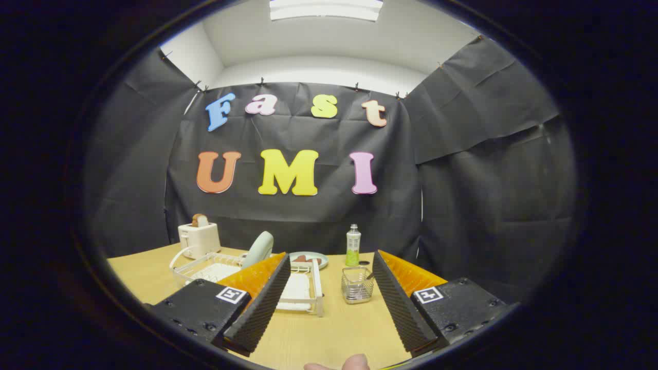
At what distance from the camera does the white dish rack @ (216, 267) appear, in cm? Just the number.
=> 42.9
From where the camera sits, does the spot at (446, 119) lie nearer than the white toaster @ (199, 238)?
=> no
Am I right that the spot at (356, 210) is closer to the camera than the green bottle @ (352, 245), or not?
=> no
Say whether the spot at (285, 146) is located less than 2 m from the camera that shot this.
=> yes
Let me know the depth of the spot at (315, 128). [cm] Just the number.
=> 103.5
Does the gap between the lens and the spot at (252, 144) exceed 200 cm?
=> no
